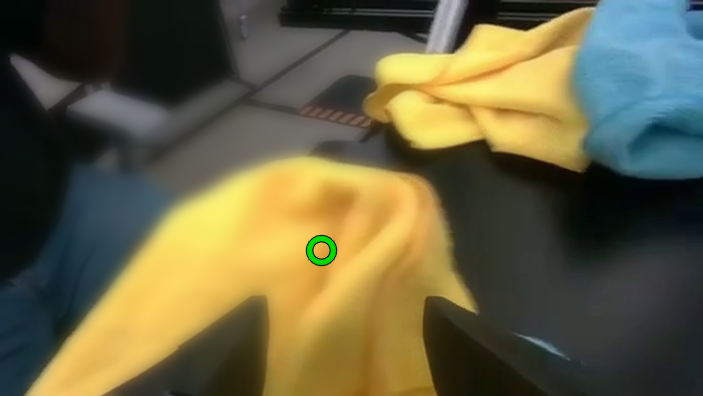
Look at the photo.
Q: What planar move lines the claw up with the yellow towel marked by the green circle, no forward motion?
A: Go 0.7 centimetres left and 0.4 centimetres up.
